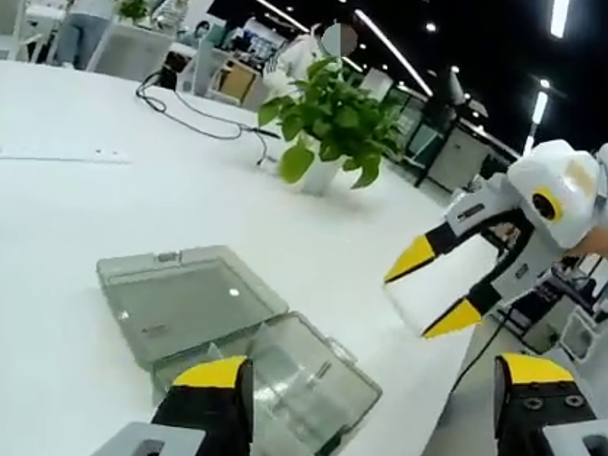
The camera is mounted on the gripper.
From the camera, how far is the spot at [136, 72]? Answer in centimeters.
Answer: ~156.6 cm.
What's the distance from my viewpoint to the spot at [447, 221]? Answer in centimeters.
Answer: ~22.6 cm.
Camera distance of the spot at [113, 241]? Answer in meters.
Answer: ~0.307 m.
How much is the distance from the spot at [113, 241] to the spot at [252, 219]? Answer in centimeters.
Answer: ~24.7 cm.
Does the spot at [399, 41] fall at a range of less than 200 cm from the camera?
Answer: No.
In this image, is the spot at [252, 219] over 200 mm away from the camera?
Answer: Yes.
